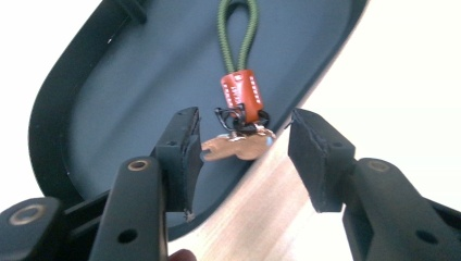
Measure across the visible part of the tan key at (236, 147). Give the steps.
Actual span ≈ 4.0 cm
Endpoints: (206, 152), (266, 144)
Span in the image = √((266 - 206)² + (152 - 144)²) = 61 px
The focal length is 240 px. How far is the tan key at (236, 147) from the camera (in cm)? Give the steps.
Depth = focal length × actual span / span in the image = 240 × 4.0 / 61 = 15.7 cm
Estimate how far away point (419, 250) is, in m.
0.05
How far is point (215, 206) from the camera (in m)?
0.18
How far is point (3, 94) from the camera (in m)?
0.20
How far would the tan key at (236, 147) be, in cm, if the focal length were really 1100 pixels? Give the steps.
Depth = focal length × actual span / span in the image = 1100 × 4.0 / 61 = 72.1 cm
